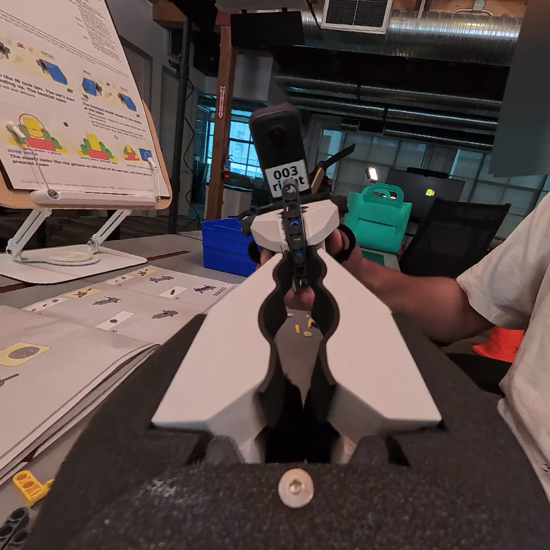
**Pixel (324,41) and pixel (440,49): distance?
(1) 0.38 m (2) 2.35 m (3) 1.28 m (4) 0.70 m**
3

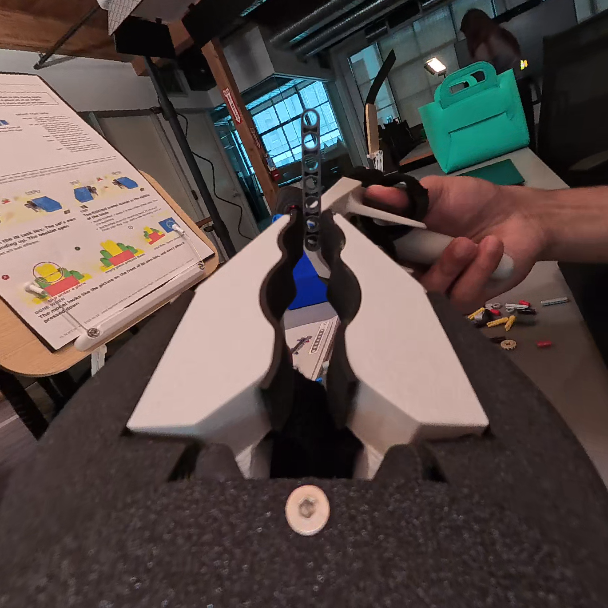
**Pixel (337,258) and pixel (586,490): distance?
(1) 0.07 m (2) 0.12 m**
1

